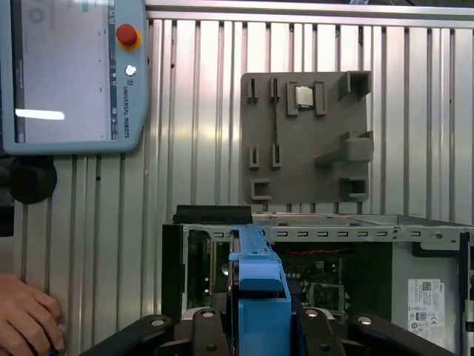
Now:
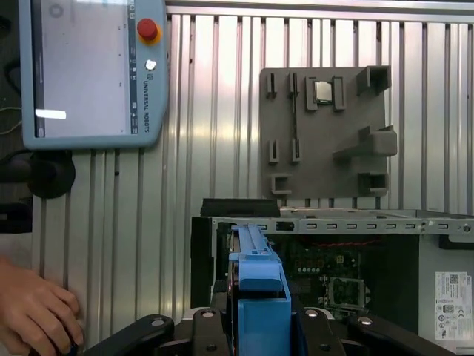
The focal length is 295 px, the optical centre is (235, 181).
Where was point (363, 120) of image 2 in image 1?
[344, 125]
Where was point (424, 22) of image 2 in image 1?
[406, 27]
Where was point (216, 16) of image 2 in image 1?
[198, 21]
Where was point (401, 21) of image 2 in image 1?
[383, 26]
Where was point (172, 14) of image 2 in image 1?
[153, 19]
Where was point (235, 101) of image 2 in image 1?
[216, 107]
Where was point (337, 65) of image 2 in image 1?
[319, 70]
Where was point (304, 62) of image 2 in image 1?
[286, 67]
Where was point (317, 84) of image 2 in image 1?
[298, 89]
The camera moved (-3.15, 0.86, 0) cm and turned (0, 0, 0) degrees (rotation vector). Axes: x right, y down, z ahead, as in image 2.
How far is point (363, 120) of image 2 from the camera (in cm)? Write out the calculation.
In image 1: (344, 125)
Lens distortion: small
Without the rotation = (344, 125) rotated by (0, 0, 0) degrees = (344, 125)
Parallax in x = 344 − 363 = -19 px
Pixels from centre = 344 − 235 = 109 px
Depth = (focal length × move right − pixels from centre × move ahead) ÷ parallax = (295 × (-3.15) − 109 × 0) ÷ (-19) = (-929.25 − 0) ÷ (-19) = -929.25 ÷ (-19) = 48.9 cm
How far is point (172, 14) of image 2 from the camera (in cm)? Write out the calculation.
In image 1: (153, 19)
Lens distortion: small
Without the rotation = (153, 19) rotated by (0, 0, 0) degrees = (153, 19)
Parallax in x = 153 − 172 = -19 px
Pixels from centre = 153 − 235 = -82 px
Depth = (focal length × move right − pixels from centre × move ahead) ÷ parallax = (295 × (-3.15) − (-82) × 0) ÷ (-19) = (-929.25 − 0) ÷ (-19) = -929.25 ÷ (-19) = 48.9 cm
